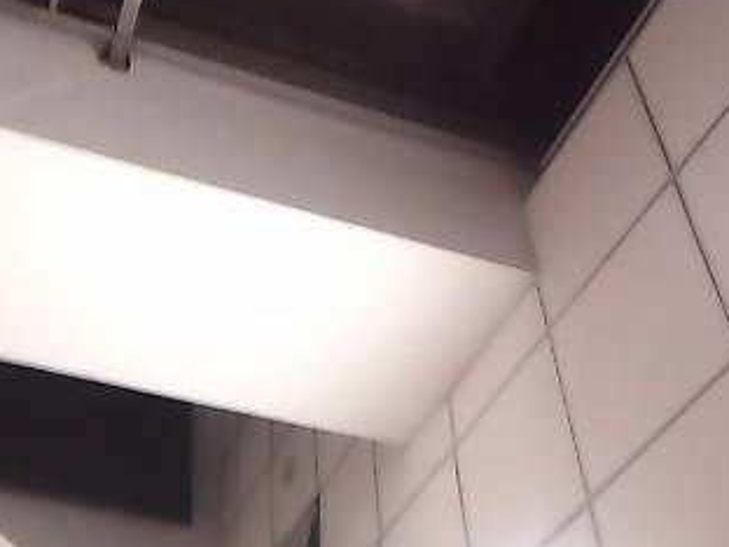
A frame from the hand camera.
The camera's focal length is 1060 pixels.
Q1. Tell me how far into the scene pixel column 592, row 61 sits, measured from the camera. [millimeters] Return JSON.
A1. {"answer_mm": 3366}

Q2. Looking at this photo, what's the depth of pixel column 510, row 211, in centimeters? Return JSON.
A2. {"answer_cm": 343.3}

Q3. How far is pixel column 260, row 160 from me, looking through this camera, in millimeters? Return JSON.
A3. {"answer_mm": 3143}

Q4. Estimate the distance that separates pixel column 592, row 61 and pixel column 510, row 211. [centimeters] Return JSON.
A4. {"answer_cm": 48.9}

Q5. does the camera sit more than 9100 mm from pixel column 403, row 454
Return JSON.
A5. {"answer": false}

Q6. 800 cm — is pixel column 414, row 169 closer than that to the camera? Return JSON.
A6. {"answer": true}

